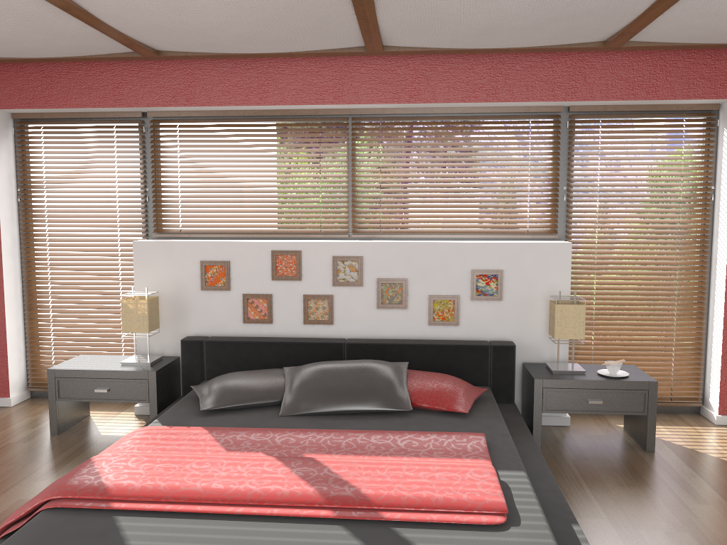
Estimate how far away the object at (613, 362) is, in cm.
375.3
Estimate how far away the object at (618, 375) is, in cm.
377.6
